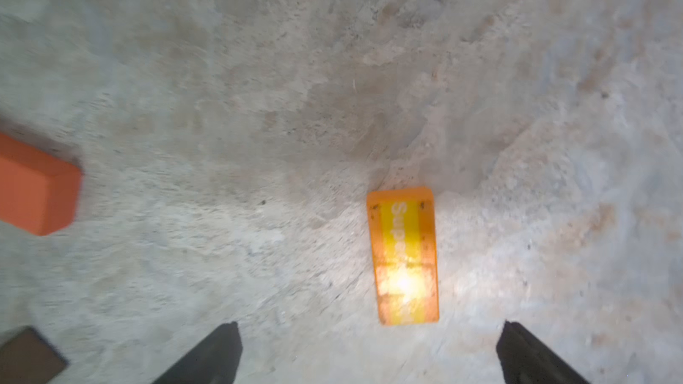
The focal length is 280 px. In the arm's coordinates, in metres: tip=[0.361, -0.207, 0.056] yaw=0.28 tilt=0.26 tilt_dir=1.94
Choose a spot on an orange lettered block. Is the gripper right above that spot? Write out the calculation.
Orange lettered block: pixel (398, 210)
Spot straight below the gripper: (369, 262)
Gap right in the picture ≈ 0.013 m
Gap up in the picture ≈ 0.031 m
Picture right, in the arm's axes = (cos(yaw), sin(yaw)) = (cos(0.28), sin(0.28)) = (0.961, 0.276)
Picture up, in the arm's axes = (-sin(yaw), cos(yaw)) = (-0.276, 0.961)
Move = gap right * picture right + gap up * picture up = 0.013 * (0.961, 0.276) + 0.031 * (-0.276, 0.961) = (0.004, 0.033) m
New position = tip + move = (0.361, -0.207) + (0.004, 0.033) = (0.365, -0.174) m
Length of the move = sqrt(0.004^2 + 0.033^2) = 0.033 m
Lined up (within 0.02 m)? 0.033 >= 0.02, so no
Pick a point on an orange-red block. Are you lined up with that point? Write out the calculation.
Orange-red block: pixel (34, 196)
Spot straight below the gripper: (369, 262)
Gap right in the picture ≈ -0.145 m
Gap up in the picture ≈ 0.036 m
Picture right, in the arm's axes = (cos(yaw), sin(yaw)) = (cos(0.28), sin(0.28)) = (0.961, 0.276)
Picture up, in the arm's axes = (-sin(yaw), cos(yaw)) = (-0.276, 0.961)
Move = gap right * picture right + gap up * picture up = -0.145 * (0.961, 0.276) + 0.036 * (-0.276, 0.961) = (-0.149, -0.005) m
New position = tip + move = (0.361, -0.207) + (-0.149, -0.005) = (0.212, -0.212) m
Length of the move = sqrt((-0.149)^2 + (-0.005)^2) = 0.149 m
Lined up (within 0.02 m)? 0.149 >= 0.02, so no
